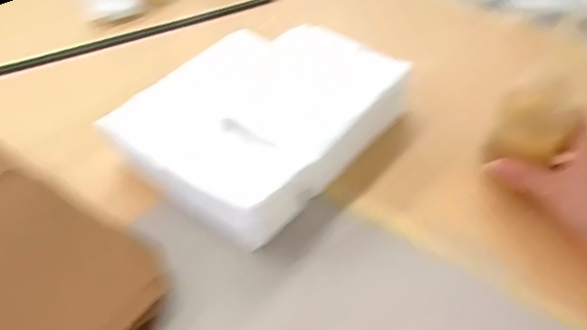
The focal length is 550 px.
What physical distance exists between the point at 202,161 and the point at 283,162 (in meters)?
0.067

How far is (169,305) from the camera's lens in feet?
1.339

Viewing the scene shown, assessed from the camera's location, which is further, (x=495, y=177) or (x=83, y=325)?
(x=495, y=177)

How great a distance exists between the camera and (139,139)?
47.0 centimetres

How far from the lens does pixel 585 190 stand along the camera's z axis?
43.7cm

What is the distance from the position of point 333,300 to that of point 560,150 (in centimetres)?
22.4

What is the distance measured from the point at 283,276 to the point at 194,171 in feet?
0.364

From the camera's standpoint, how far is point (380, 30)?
2.196 feet

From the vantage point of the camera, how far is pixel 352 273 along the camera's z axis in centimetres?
45.1

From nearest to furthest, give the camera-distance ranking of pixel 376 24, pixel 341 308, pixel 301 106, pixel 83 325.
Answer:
pixel 83 325
pixel 341 308
pixel 301 106
pixel 376 24

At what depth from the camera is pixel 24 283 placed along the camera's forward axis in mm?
403

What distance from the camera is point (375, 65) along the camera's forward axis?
53.1 cm

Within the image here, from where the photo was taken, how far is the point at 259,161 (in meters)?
0.453

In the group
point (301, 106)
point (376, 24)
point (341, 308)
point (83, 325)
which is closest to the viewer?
point (83, 325)

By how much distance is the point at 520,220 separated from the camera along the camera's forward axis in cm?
45.7

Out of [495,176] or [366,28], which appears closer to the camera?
[495,176]

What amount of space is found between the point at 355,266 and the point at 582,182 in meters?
0.193

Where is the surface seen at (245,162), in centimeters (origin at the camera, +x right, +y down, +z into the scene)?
(-4.0, -0.2, 45.4)

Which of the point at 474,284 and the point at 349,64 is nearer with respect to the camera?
the point at 474,284

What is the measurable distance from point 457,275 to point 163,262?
234mm

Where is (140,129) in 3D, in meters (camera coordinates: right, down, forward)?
(-0.132, -0.031, 0.478)

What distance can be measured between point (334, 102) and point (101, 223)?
0.737ft

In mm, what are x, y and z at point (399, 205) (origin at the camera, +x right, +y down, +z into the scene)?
(93, 35, 482)
